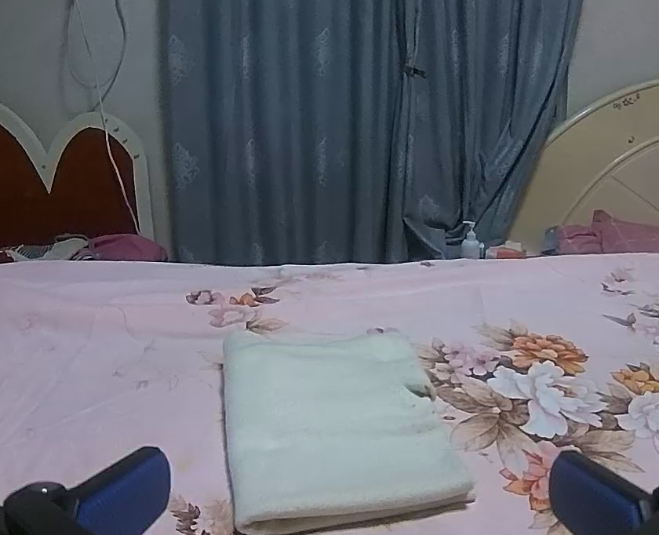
Q: Is a pump bottle visible? (yes/no)
A: yes
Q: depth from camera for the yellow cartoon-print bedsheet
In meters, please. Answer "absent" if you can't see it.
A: absent
Q: Find which of the pink floral bedsheet at pixel <23, 380> and the spot at pixel <410, 194> lies farther from the camera. Answer "absent" if you can't see it.
A: the spot at pixel <410, 194>
Q: Does this frame include the small cream-white garment? (yes/no)
A: yes
